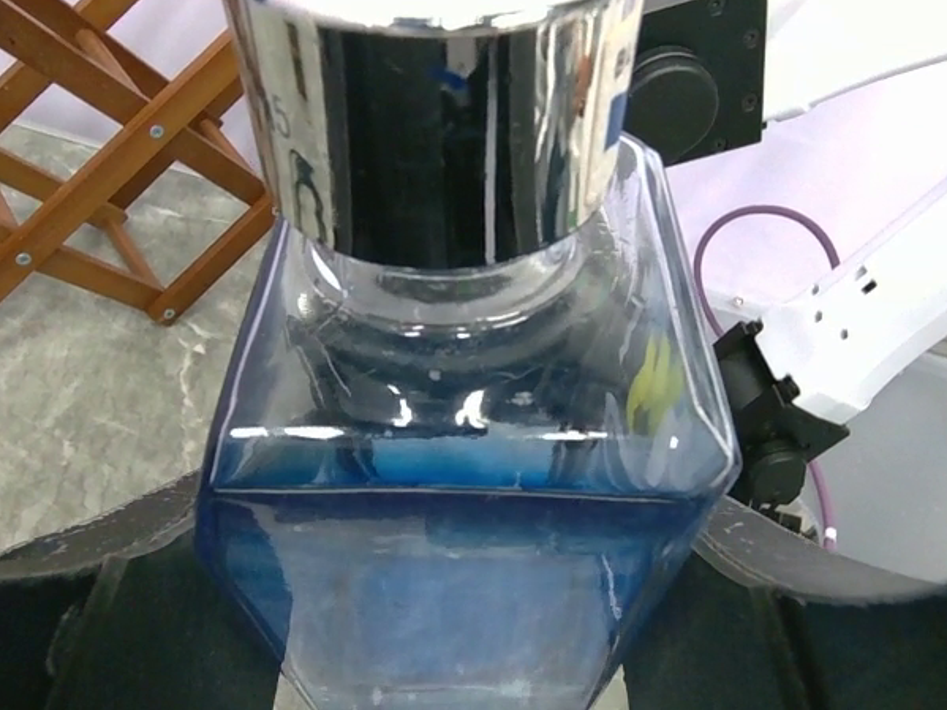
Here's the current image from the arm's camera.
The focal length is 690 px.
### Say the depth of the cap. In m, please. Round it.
about 0.05 metres

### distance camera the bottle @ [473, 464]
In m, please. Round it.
about 0.07 metres

